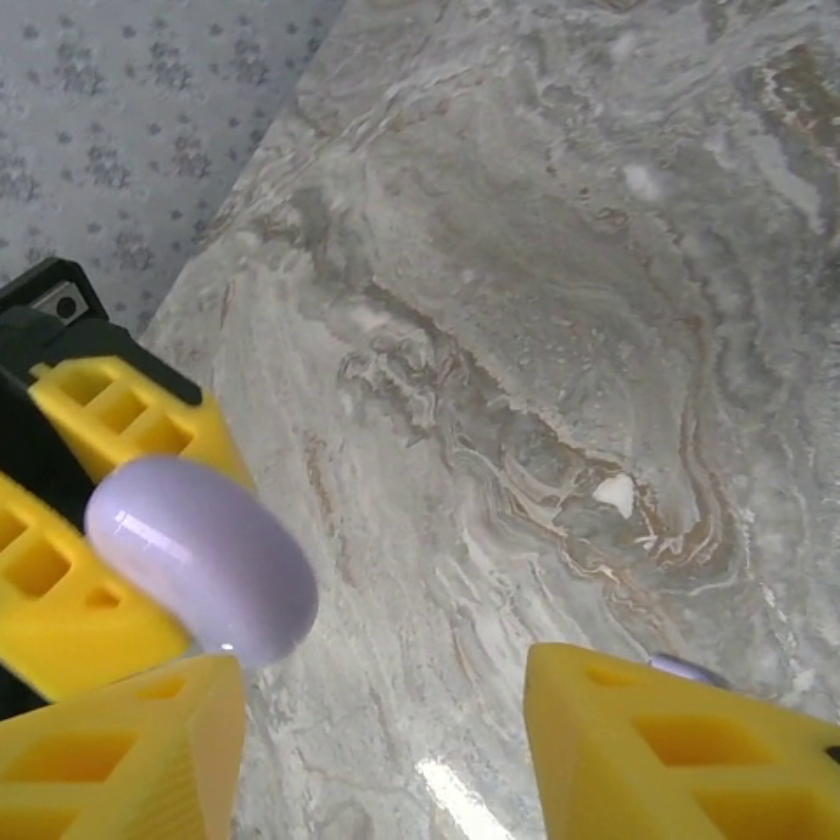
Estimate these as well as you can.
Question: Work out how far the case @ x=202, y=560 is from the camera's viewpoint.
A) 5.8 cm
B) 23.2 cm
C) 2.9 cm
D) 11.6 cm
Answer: D

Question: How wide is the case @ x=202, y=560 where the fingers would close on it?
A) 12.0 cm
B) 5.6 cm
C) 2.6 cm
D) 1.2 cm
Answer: C

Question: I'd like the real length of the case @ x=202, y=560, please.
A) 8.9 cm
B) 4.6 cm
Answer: B

